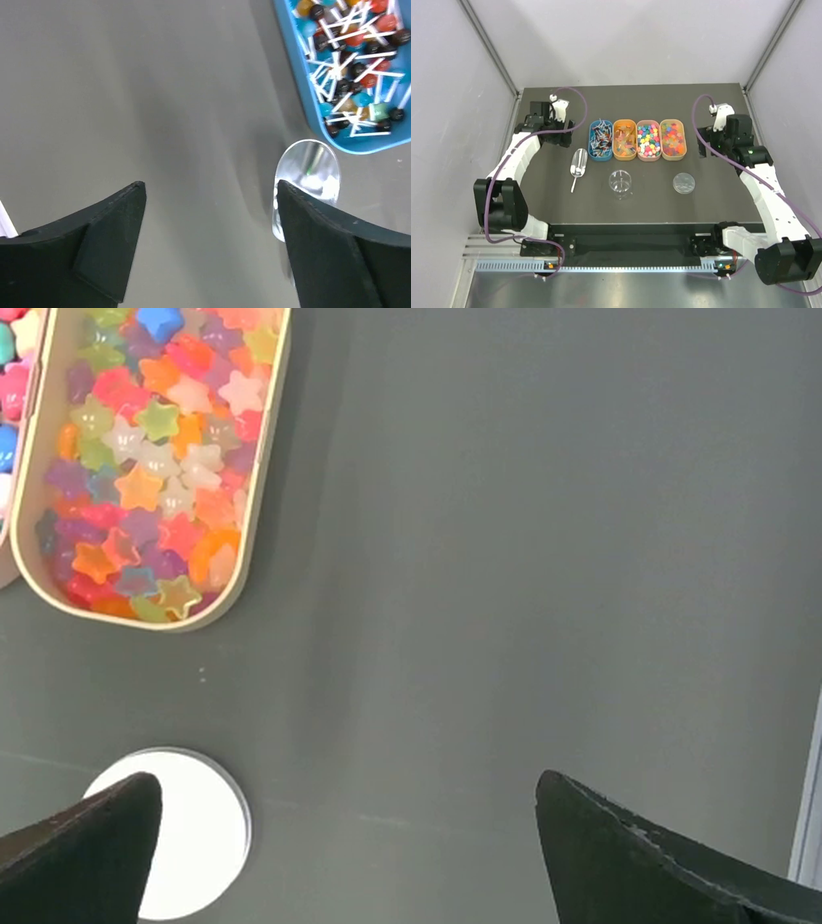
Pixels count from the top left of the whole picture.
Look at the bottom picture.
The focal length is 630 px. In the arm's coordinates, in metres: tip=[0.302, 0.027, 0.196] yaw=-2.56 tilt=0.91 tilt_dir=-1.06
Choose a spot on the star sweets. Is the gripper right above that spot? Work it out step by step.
Star sweets: pixel (154, 458)
Spot straight below the gripper: (318, 744)
Offset right in the image ≈ -0.080 m
Offset up in the image ≈ 0.138 m
Image right, in the arm's axes = (cos(yaw), sin(yaw)) = (cos(-2.56), sin(-2.56)) = (-0.836, -0.549)
Image up, in the arm's axes = (-sin(yaw), cos(yaw)) = (0.549, -0.836)
Move = offset right * image right + offset up * image up = -0.080 * (-0.836, -0.549) + 0.138 * (0.549, -0.836) = (0.143, -0.071) m
New position = tip + move = (0.302, 0.027) + (0.143, -0.071) = (0.445, -0.044) m
Distance to move = sqrt(0.143^2 + (-0.071)^2) = 0.160 m
Lined up (within 0.02 m)? 0.160 >= 0.02, so no
